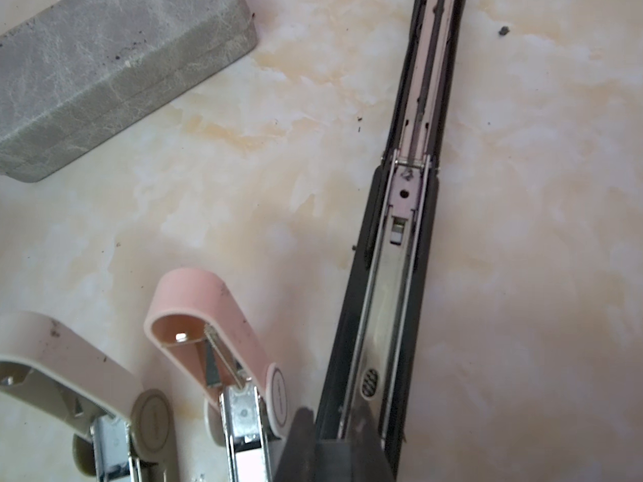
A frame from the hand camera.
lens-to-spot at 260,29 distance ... 21.0 centimeters
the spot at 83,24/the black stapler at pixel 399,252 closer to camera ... the black stapler at pixel 399,252
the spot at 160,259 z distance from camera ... 18.1 centimeters
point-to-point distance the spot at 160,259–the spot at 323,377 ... 10.1 centimeters
